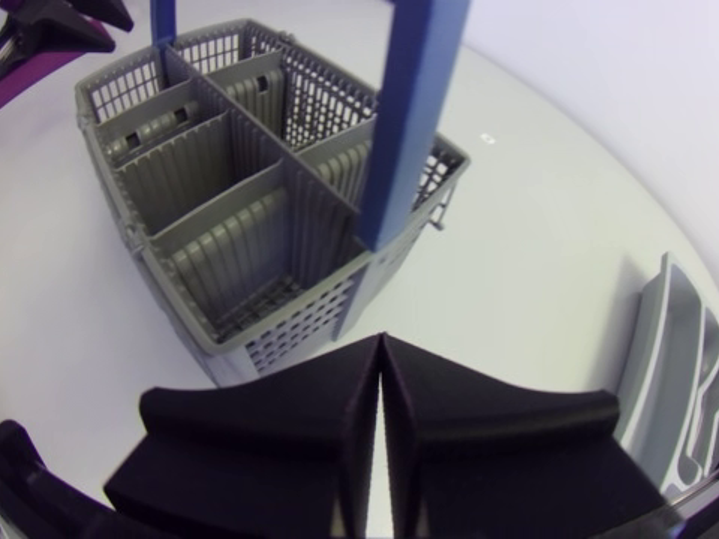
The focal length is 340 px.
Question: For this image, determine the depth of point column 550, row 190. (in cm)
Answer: 35.6 cm.

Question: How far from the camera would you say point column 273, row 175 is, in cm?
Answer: 14.4 cm.

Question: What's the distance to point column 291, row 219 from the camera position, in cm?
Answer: 16.2 cm.

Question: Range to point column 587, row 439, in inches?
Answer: 1.4 in.

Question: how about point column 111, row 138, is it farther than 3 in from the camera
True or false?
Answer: True.

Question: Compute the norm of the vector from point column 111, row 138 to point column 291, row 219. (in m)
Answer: 0.128 m.

